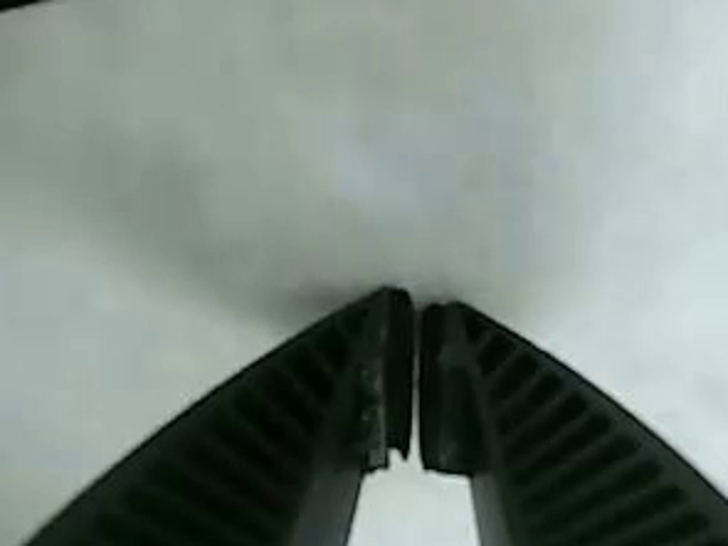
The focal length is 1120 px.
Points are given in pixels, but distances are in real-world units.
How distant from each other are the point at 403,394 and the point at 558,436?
0.024 metres

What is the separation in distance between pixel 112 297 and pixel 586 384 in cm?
5.2

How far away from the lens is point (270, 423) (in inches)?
4.19

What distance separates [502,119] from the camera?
4.27 inches

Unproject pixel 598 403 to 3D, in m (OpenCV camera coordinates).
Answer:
(0.022, 0.012, 0.104)

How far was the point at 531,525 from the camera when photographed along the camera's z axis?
3.62 inches

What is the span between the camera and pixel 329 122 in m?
0.111

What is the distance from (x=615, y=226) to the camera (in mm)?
113

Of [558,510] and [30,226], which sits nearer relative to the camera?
[558,510]

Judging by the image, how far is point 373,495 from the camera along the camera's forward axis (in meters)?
0.137

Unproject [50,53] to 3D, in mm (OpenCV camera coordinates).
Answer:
(-30, -21, 110)

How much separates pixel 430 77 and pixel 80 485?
0.223 ft

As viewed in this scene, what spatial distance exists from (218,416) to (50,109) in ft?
0.116

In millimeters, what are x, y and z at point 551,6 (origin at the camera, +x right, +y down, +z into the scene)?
(17, -25, 102)

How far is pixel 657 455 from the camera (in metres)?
0.098

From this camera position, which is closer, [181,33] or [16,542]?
[181,33]

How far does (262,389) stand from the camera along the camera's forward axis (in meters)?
0.109

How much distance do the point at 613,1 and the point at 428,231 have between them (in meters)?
0.031

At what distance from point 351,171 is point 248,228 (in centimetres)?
1.3

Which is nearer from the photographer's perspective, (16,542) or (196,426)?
(196,426)

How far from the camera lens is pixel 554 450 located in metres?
0.100
